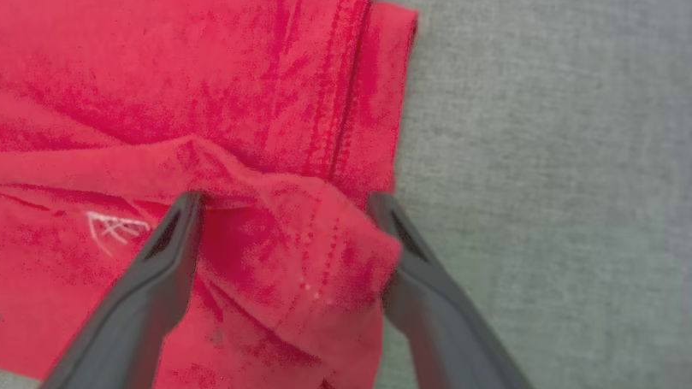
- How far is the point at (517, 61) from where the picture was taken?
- 12.6 centimeters
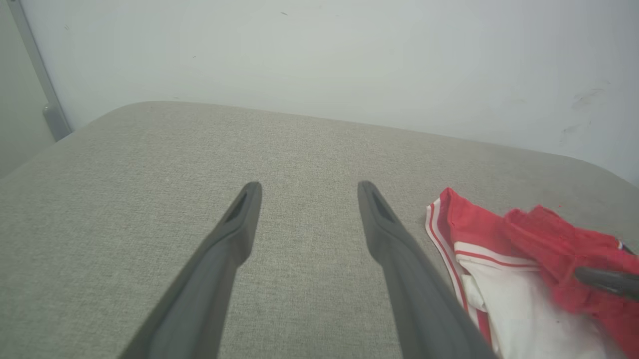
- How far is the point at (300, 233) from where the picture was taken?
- 23.8 centimeters
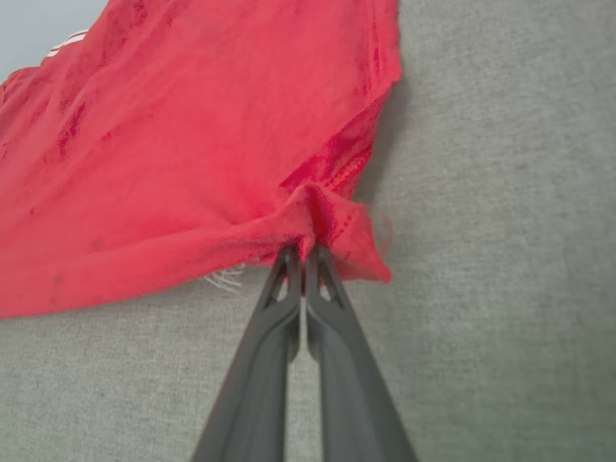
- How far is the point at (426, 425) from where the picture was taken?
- 11.1 centimeters
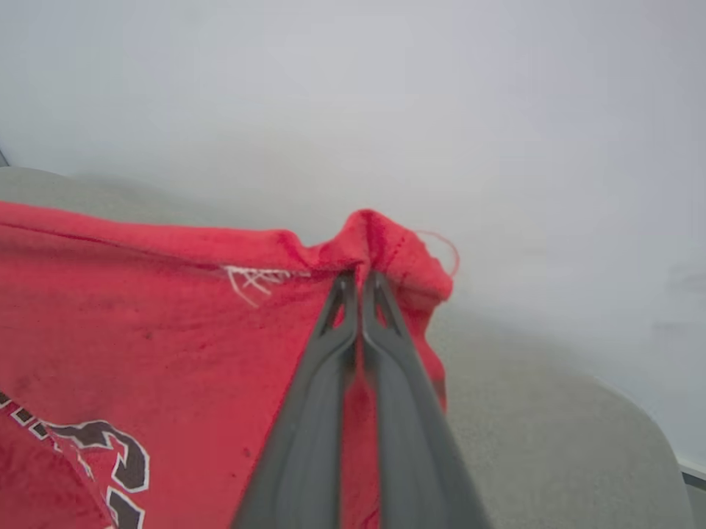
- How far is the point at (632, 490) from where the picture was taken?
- 34.6 centimeters
